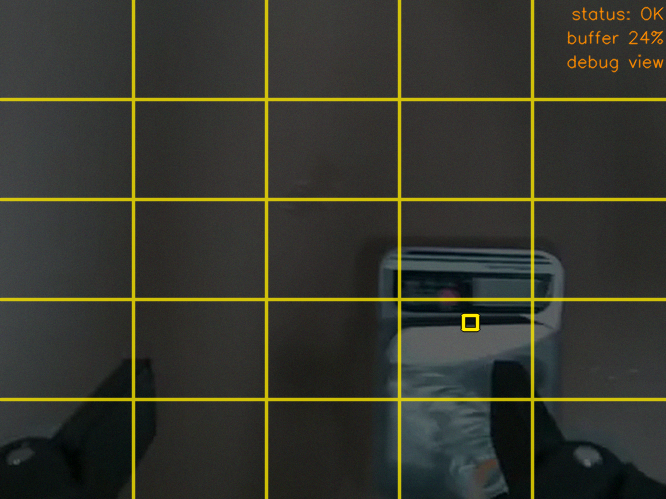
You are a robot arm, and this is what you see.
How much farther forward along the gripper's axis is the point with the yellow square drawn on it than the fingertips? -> 0.295m or so.
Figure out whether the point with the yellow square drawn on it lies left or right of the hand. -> Confirmed: right.
